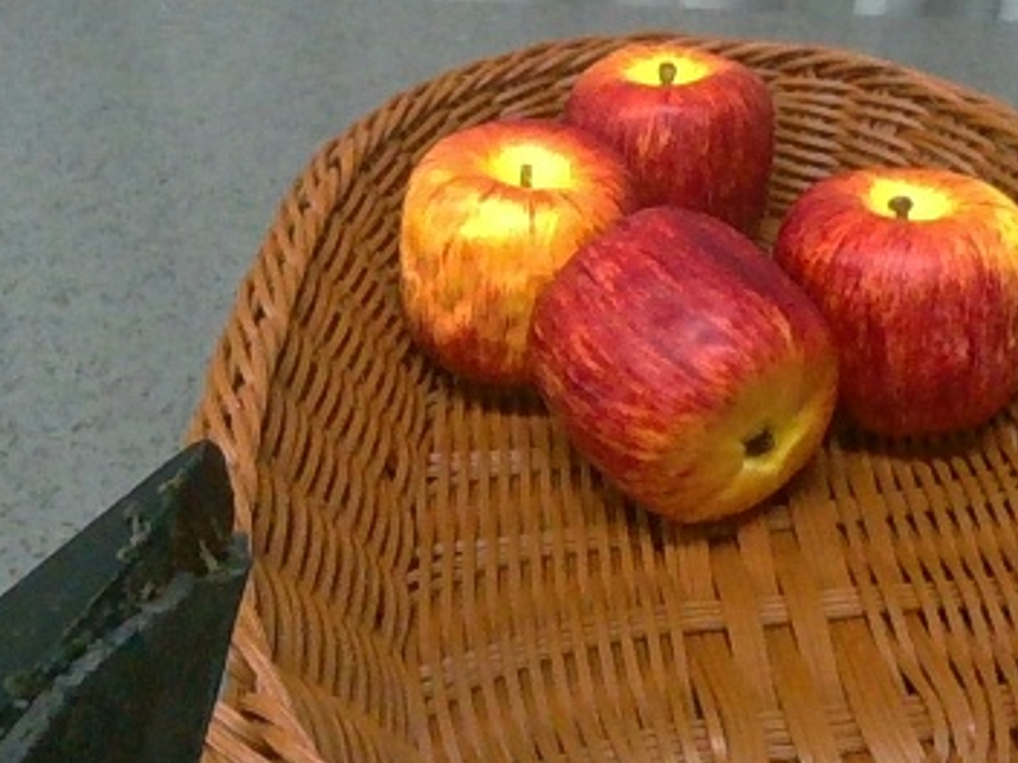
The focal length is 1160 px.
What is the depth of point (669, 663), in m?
0.251
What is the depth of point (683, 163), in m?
0.344
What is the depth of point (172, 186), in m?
0.459
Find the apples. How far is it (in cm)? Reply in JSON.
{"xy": [681, 359], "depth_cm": 25.4}
